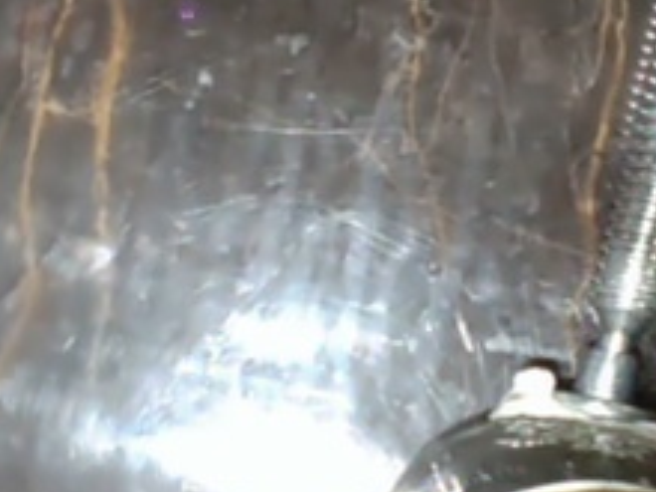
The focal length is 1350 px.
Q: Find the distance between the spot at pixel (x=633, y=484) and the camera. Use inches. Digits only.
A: 7.8
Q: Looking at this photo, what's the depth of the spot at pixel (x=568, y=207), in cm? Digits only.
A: 27.2
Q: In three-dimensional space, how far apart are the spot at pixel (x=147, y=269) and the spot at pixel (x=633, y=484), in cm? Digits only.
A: 11.9
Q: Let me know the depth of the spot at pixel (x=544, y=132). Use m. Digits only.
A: 0.273
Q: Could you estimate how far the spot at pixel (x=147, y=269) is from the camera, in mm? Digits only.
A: 279
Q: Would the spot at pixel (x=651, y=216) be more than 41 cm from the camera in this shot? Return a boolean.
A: False
